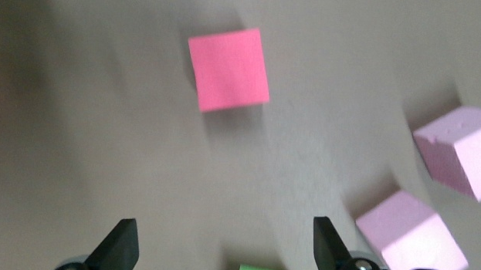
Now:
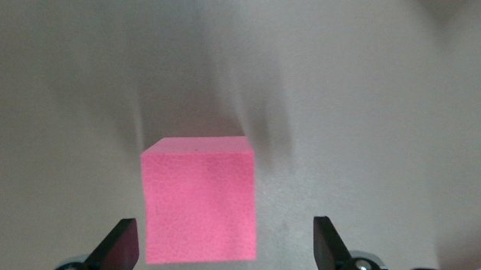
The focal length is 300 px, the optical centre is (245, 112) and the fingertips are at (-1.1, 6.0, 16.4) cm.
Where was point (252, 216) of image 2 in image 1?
[263, 71]
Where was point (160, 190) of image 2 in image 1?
[204, 63]
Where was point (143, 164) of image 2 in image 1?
[191, 46]
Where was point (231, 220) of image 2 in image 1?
[249, 75]
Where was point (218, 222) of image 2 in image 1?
[241, 79]
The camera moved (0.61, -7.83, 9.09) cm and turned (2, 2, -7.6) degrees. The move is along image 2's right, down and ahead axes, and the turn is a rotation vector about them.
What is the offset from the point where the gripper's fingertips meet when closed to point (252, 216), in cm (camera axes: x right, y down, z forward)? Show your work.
Match in image 1: (263, 71)
Lens distortion: small
Corrected for the turn = (263, 71) rotated by (-2, -2, 7.6) degrees = (257, 84)
Shift in y = 84 - 216 = -132 px
Pixels from centre = 84 - 112 = -28 px
Depth = (focal length * move down - pixels from centre * move ahead) / shift = (300 * (-7.83) - (-28) * 9.09) / (-132) = (-2349 - (-254.52)) / (-132) = -2094.48 / (-132) = 15.9 cm
Right of the camera = (x - centre x) * depth / focal length = (252 - 245) * 15.9 / 300 = 0.4 cm
Down from the camera = (y - centre y) * depth / focal length = (216 - 112) * 15.9 / 300 = 5.5 cm
From the fingertips = (right, down, depth) - fingertips = (0.4, 5.5, 15.9) - (-1.1, 6.0, 16.4) = (1.5, -0.5, -0.5) cm
Between the fingers? yes
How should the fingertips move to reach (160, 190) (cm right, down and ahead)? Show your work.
Match in image 1: (204, 63)
Lens distortion: small
Corrected for the turn = (204, 63) rotated by (-2, -2, 7.6) degrees = (200, 68)
Shift in y = 68 - 190 = -122 px
Pixels from centre = 68 - 112 = -44 px
Depth = (focal length * move down - pixels from centre * move ahead) / shift = (300 * (-7.83) - (-44) * 9.09) / (-122) = (-2349 - (-399.96)) / (-122) = -1949.04 / (-122) = 16.0 cm
Right of the camera = (x - centre x) * depth / focal length = (160 - 245) * 16.0 / 300 = -4.5 cm
Down from the camera = (y - centre y) * depth / focal length = (190 - 112) * 16.0 / 300 = 4.2 cm
From the fingertips = (right, down, depth) - fingertips = (-4.5, 4.2, 16.0) - (-1.1, 6.0, 16.4) = (-3.4, -1.8, -0.4) cm
Between the fingers? no
